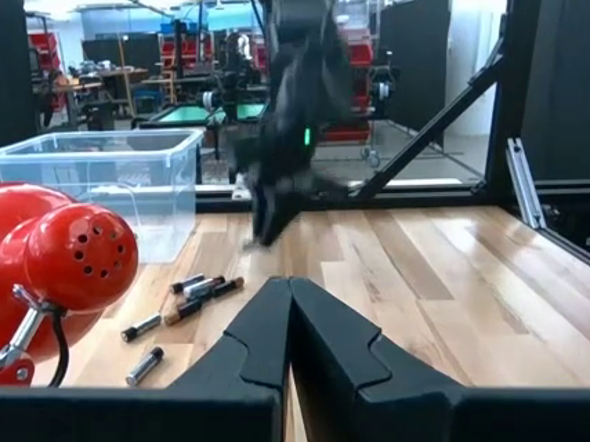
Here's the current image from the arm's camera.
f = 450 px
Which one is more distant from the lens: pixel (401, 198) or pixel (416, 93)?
Pixel (416, 93).

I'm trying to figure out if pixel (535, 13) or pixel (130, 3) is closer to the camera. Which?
That would be pixel (535, 13).

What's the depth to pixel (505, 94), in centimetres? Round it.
Close to 73cm.

